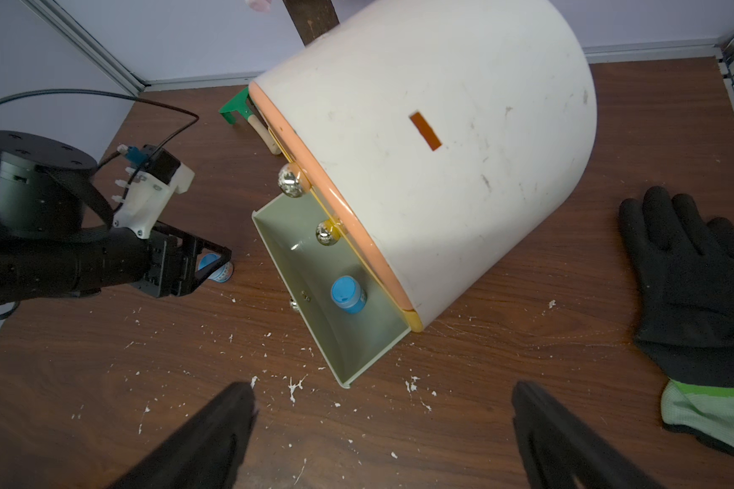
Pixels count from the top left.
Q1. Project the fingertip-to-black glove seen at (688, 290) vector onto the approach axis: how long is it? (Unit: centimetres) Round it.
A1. 18 centimeters.

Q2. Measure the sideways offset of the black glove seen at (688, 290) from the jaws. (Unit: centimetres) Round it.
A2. 33 centimeters right.

